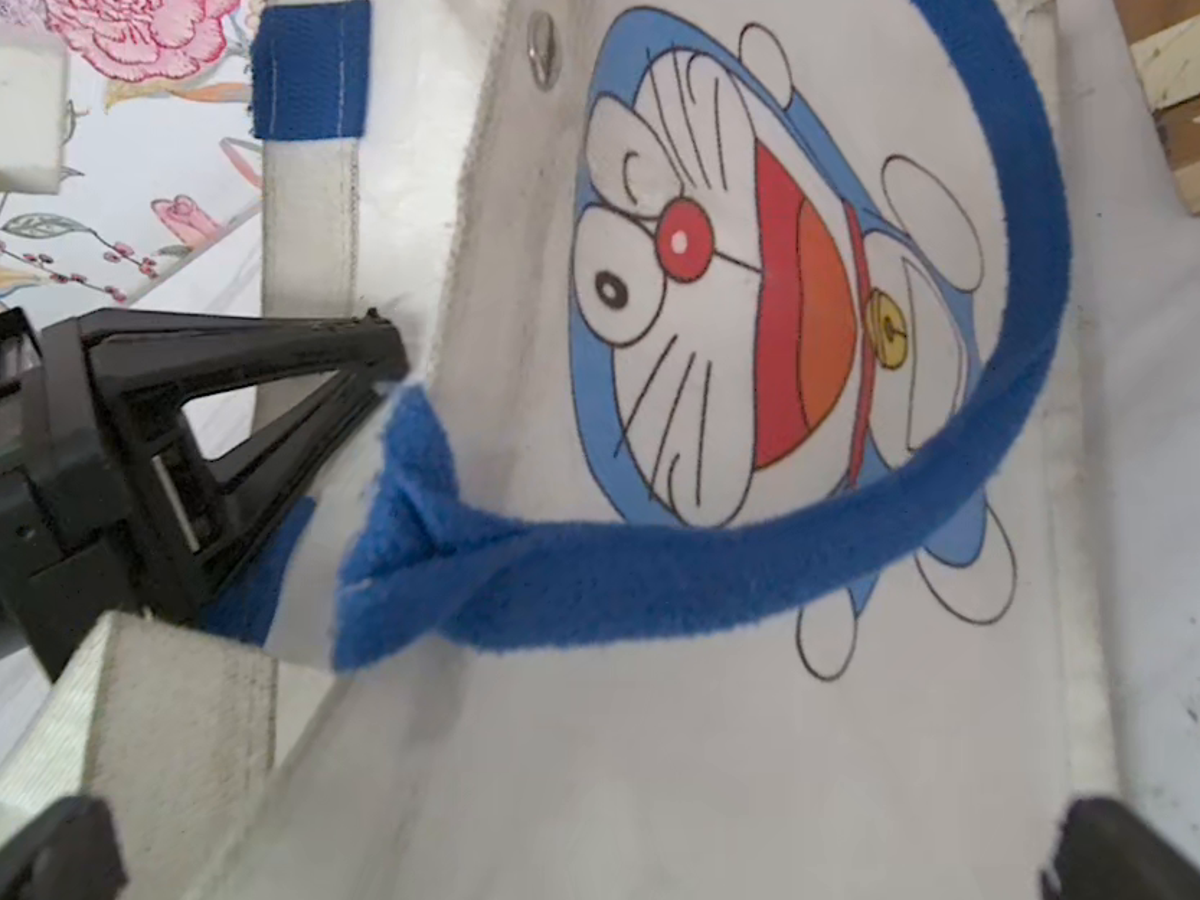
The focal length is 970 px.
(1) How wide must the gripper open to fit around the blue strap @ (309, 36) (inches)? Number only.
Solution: 1.3
